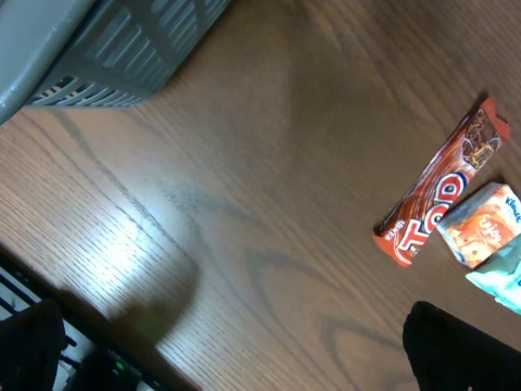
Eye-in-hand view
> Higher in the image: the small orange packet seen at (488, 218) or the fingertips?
The small orange packet seen at (488, 218).
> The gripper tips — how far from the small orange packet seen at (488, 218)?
About 34.2 cm.
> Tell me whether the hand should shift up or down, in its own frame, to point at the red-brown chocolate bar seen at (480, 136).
Down.
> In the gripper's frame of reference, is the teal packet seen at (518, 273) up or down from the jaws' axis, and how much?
14.2 cm down.
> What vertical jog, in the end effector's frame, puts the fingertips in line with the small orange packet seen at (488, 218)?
9.4 cm down.
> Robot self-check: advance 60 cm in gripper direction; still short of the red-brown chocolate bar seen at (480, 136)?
Nope.
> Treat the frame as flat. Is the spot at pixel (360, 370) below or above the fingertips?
Below.
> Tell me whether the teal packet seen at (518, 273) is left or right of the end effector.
Right.
